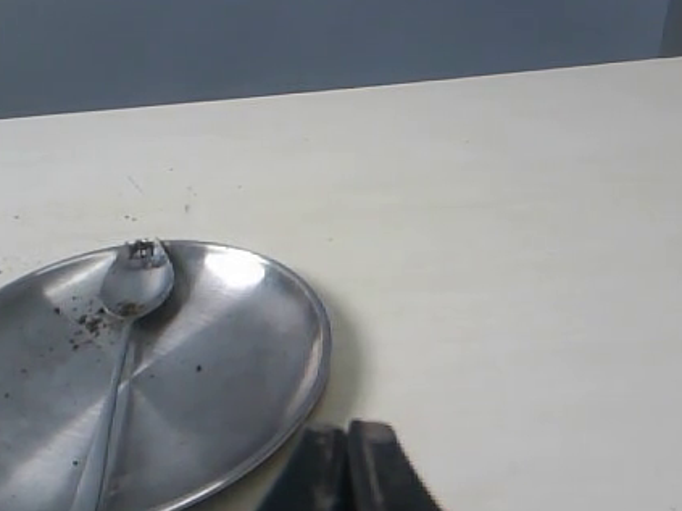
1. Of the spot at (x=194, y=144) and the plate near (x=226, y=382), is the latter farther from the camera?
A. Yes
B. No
B. No
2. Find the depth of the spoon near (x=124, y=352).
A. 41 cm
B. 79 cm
A. 41 cm
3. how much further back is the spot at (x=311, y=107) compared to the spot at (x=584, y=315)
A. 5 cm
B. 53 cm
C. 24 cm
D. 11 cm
C. 24 cm
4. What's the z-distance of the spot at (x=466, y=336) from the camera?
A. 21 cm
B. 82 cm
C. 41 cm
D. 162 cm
C. 41 cm
